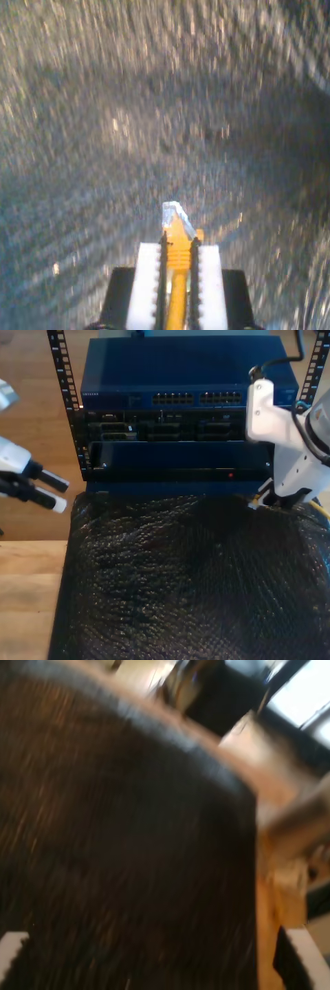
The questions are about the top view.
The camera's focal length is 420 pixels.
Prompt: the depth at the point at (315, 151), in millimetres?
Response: Somewhere near 381 mm.

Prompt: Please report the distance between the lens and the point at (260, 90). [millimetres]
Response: Its depth is about 369 mm.

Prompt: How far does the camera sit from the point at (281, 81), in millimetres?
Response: 371 mm, roughly.

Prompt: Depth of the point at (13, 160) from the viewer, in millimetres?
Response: Approximately 340 mm.

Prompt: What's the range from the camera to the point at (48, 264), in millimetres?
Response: 342 mm from the camera.

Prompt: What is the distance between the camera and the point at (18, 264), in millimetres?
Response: That's 339 mm.

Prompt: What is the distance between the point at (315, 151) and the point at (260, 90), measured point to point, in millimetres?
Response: roughly 77 mm

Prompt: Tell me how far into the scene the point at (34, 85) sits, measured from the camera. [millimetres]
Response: Somewhere near 341 mm.

